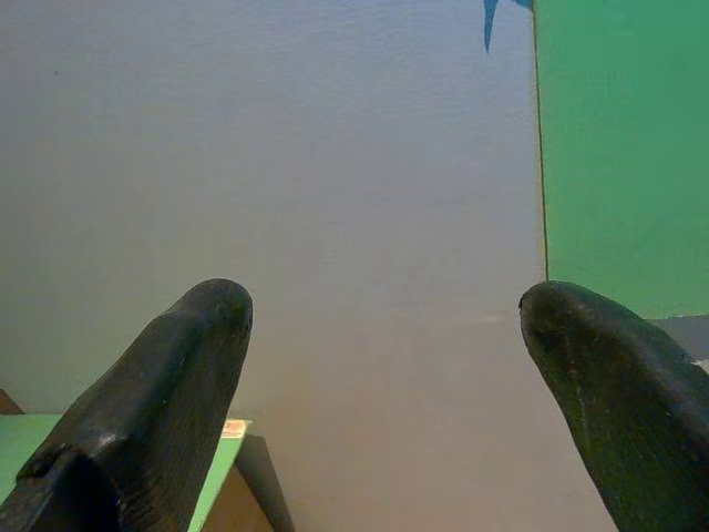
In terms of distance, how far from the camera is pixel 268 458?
63.8 cm

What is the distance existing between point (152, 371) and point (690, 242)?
15.64 inches

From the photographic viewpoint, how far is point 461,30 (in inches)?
11.92

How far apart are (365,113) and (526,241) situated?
0.552ft

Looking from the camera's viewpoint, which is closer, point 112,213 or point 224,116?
point 224,116

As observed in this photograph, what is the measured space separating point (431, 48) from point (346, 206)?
145 millimetres

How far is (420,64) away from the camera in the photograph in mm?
321

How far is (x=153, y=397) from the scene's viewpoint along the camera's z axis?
0.202 feet

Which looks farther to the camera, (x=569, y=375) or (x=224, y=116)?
(x=224, y=116)

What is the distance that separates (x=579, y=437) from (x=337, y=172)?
32.5 centimetres

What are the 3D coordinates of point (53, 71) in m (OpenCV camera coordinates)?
(-0.263, -0.168, 0.388)

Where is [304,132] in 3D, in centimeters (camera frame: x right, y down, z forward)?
(-4.5, -10.9, 37.0)

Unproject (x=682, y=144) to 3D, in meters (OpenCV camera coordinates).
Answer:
(0.222, -0.083, 0.308)

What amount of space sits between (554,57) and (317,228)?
0.757 feet

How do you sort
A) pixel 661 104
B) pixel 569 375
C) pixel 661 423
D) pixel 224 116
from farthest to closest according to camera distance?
pixel 224 116 > pixel 661 104 > pixel 569 375 > pixel 661 423

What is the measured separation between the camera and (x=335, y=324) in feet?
1.554

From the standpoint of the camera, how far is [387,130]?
0.352 metres

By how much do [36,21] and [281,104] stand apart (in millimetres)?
214

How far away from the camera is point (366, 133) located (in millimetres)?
358

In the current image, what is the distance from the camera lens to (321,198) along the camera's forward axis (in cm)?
39.9

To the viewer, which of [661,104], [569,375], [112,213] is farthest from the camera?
[112,213]

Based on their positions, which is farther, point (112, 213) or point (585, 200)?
point (112, 213)

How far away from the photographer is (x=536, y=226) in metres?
0.365
